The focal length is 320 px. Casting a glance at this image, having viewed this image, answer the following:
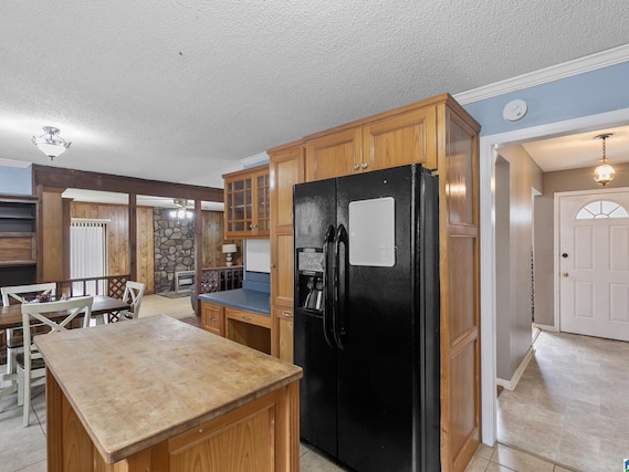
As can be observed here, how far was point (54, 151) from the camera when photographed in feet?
9.20

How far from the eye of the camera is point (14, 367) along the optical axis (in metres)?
2.90

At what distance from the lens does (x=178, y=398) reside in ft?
3.40

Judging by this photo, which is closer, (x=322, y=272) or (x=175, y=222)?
(x=322, y=272)

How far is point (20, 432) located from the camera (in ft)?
7.88

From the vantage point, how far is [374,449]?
71.5 inches

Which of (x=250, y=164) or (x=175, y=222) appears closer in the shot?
(x=250, y=164)

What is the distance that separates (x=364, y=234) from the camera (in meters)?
1.85

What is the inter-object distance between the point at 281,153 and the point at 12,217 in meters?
3.85

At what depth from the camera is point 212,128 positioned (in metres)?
2.98

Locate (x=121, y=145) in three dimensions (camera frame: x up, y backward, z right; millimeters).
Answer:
(981, -3404, -2096)

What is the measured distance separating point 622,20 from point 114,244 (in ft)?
29.2

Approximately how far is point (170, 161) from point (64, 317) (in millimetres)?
2190

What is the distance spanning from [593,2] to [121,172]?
17.5 ft

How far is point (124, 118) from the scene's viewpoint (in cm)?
268

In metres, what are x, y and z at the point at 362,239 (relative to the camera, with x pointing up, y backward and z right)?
(-0.02, -1.86, 0.27)

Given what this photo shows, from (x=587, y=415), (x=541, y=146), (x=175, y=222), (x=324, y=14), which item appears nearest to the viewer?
(x=324, y=14)

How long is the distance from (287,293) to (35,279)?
3.78 meters

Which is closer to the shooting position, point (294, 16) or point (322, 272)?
point (294, 16)

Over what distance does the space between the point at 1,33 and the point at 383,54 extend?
1.95 meters

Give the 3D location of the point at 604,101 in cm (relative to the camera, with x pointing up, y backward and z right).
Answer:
(77, -189, 165)

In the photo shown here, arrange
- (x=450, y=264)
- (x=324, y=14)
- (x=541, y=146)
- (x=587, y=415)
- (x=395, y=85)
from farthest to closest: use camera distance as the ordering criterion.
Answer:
(x=541, y=146) → (x=587, y=415) → (x=395, y=85) → (x=450, y=264) → (x=324, y=14)

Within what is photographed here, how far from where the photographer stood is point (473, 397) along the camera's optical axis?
88.0 inches
